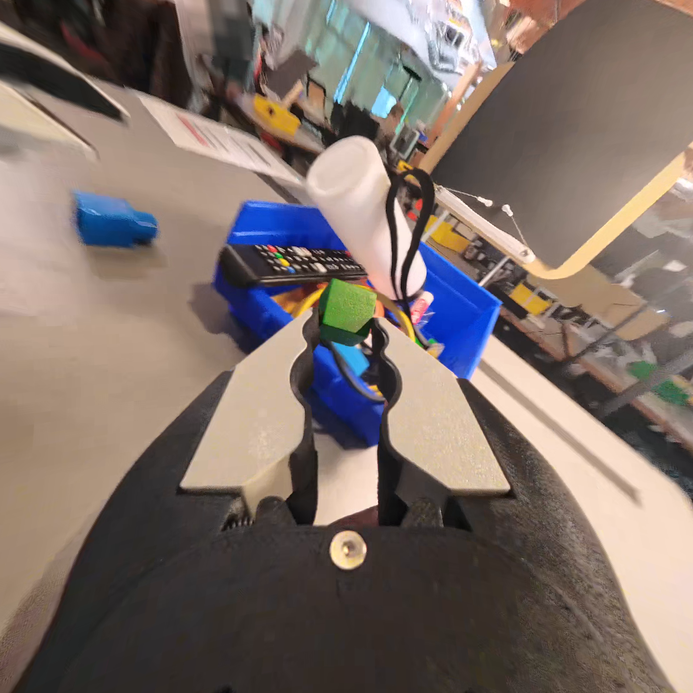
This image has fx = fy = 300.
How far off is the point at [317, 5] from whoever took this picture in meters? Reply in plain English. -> I'd estimate 4.82m.
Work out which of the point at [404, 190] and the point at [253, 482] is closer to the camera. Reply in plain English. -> The point at [253, 482] is the nearer one.
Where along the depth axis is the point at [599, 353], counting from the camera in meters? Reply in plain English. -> The depth is 1.61m.
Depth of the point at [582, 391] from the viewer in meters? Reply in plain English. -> Close to 1.58m.
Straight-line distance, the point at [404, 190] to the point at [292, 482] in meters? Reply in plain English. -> Around 4.97m, point to point.
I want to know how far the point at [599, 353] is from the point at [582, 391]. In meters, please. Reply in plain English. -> Roughly 0.23m in a straight line.
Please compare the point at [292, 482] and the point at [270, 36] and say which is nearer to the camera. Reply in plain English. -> The point at [292, 482] is closest.
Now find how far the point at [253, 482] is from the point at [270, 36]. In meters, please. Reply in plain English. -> About 4.00m, straight-line.
